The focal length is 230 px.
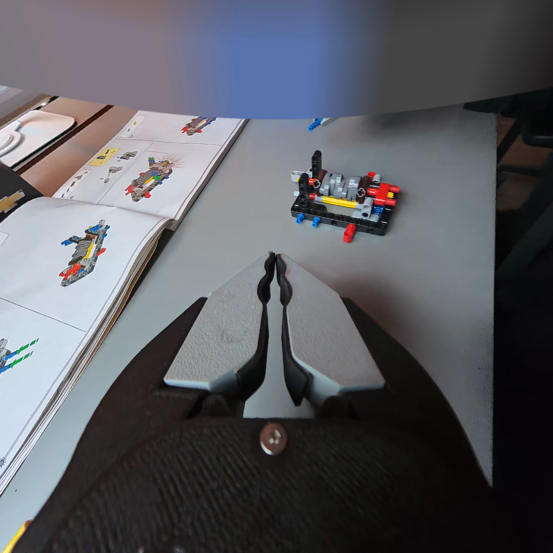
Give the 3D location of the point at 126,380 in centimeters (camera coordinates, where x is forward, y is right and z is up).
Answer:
(6.5, -4.2, -2.9)

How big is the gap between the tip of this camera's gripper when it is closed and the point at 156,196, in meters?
0.194

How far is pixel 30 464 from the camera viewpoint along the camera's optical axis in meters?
0.150

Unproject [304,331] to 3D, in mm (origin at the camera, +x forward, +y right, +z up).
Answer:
(80, 10, -19)

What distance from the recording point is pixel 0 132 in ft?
1.333

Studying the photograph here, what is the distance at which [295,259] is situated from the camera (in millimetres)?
204

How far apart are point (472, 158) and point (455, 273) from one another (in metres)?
0.146

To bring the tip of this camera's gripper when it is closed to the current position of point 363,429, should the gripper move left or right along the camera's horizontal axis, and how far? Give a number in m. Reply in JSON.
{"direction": "right", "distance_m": 0.019}

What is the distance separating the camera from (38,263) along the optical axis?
0.232 metres

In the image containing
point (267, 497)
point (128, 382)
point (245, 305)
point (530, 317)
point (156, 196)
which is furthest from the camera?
point (156, 196)

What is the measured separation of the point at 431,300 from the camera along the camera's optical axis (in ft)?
0.561

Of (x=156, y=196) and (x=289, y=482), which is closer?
(x=289, y=482)

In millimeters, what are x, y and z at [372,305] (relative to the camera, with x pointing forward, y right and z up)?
(175, 72, -22)

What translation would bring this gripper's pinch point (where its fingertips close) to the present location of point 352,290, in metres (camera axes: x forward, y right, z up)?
(0.031, 0.060, -0.026)

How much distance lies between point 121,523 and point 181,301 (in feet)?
0.553

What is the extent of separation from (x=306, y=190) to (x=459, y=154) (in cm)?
17.7

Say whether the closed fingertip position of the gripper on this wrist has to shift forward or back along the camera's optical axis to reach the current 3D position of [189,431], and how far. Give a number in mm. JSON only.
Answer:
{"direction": "back", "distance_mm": 101}

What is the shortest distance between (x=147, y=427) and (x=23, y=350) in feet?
0.728

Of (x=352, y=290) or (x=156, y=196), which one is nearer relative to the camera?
(x=352, y=290)

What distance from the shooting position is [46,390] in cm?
17.0

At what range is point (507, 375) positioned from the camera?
148mm

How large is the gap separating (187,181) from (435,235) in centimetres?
26.1

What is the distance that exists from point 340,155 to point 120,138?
1.056 ft

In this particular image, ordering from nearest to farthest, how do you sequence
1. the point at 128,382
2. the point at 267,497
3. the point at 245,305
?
1. the point at 267,497
2. the point at 128,382
3. the point at 245,305

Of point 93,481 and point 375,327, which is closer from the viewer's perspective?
point 93,481

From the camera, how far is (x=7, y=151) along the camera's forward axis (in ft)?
1.209

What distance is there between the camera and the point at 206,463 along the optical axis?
0.046 meters
